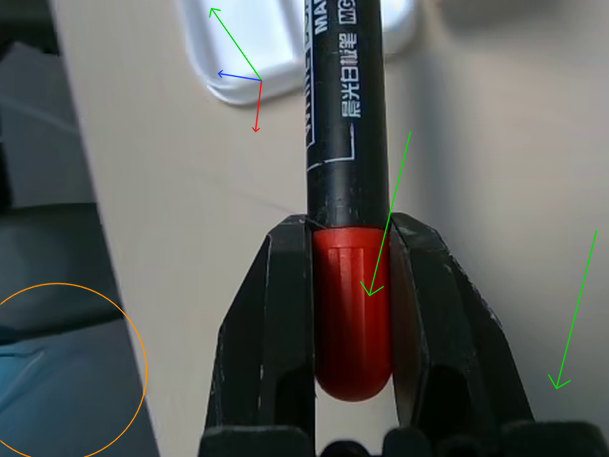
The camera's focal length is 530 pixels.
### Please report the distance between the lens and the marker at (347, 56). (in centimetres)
11.8

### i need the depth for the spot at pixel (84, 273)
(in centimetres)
37.4

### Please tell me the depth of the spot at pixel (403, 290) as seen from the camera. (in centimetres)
9.9

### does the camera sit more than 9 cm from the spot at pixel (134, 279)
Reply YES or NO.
YES

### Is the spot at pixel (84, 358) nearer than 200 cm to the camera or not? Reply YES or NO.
YES

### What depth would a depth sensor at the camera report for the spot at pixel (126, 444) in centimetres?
93.7

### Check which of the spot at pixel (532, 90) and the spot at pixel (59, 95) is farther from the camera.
spot at pixel (59, 95)

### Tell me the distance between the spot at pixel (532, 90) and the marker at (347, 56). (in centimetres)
9.7

